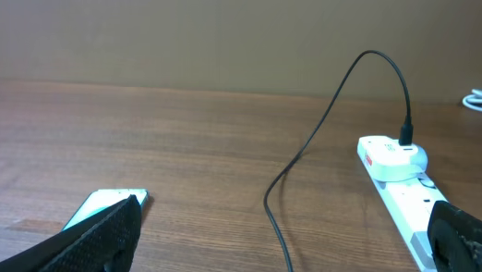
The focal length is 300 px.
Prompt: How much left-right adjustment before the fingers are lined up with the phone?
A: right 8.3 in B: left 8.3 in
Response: B

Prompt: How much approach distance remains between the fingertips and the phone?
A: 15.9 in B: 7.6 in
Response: B

